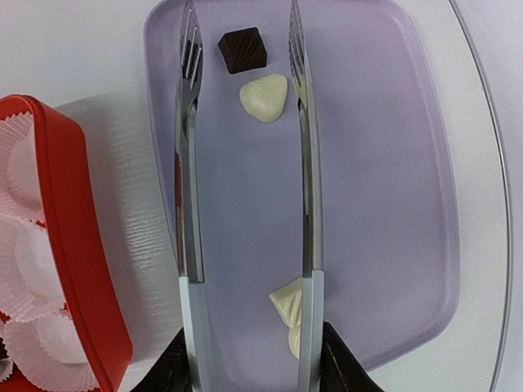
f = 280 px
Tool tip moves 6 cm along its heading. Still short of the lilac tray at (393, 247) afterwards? yep
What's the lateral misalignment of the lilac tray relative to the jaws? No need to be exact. right 11 cm
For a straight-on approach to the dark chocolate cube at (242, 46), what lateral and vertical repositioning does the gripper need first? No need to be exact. left 1 cm, up 10 cm
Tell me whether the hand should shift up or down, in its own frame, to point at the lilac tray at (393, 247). down
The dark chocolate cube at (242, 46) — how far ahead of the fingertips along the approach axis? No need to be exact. about 13 cm
